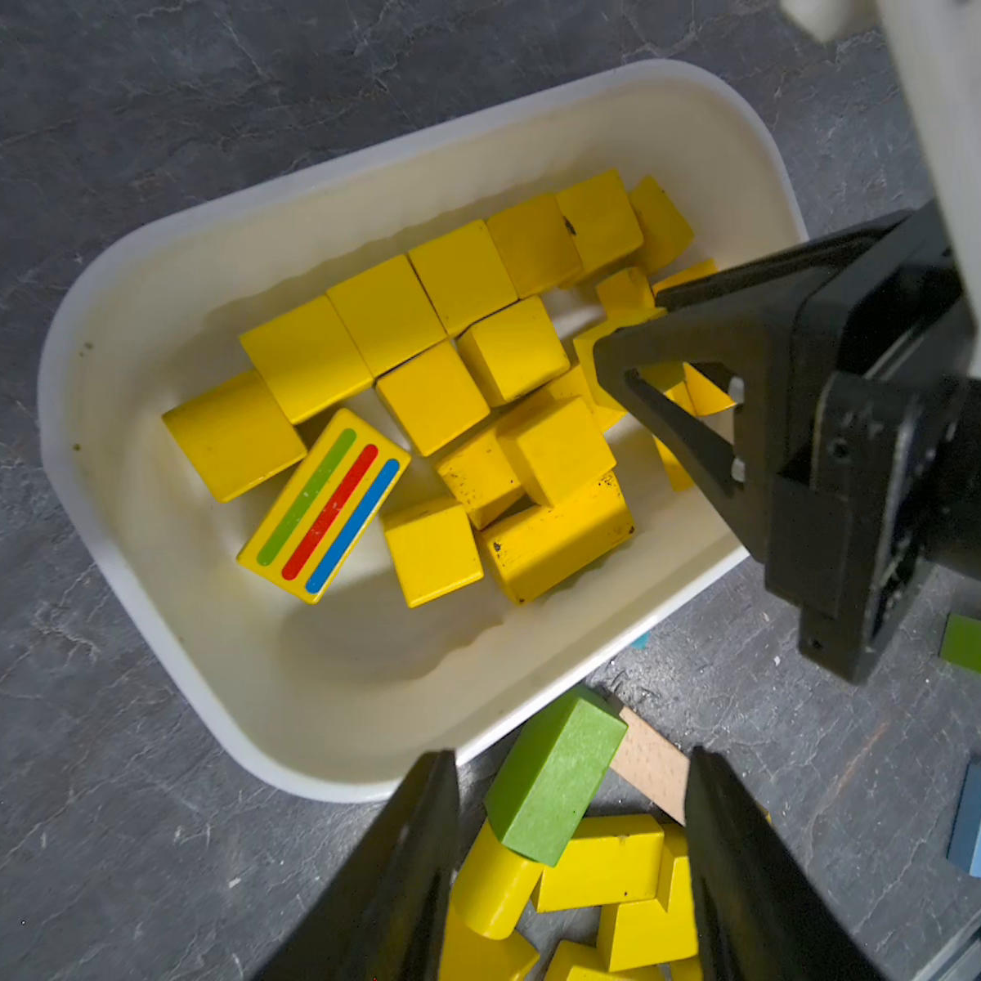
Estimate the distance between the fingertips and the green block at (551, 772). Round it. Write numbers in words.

Fourteen centimetres.

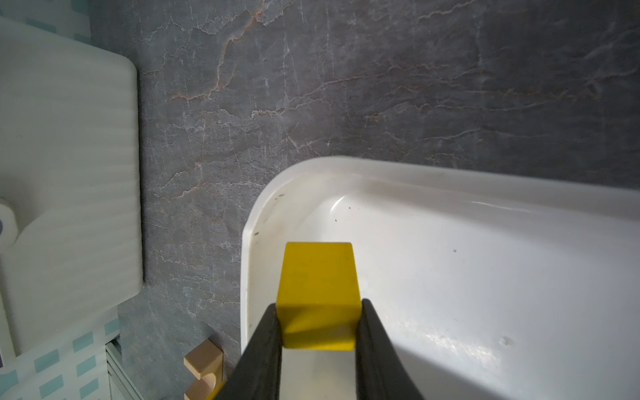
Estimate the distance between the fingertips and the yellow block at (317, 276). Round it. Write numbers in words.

Two centimetres.

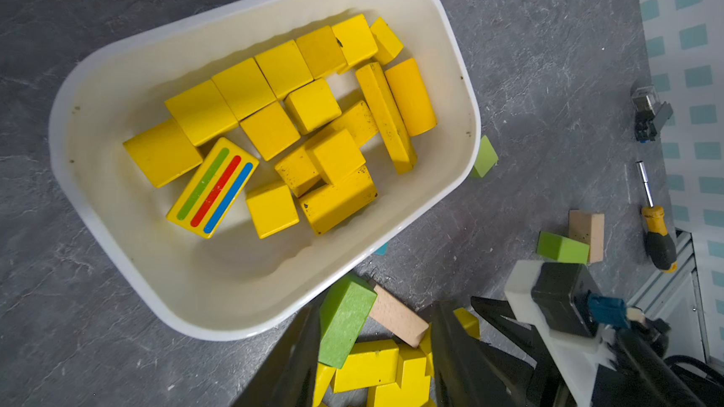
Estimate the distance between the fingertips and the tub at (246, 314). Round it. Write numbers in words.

Eleven centimetres.

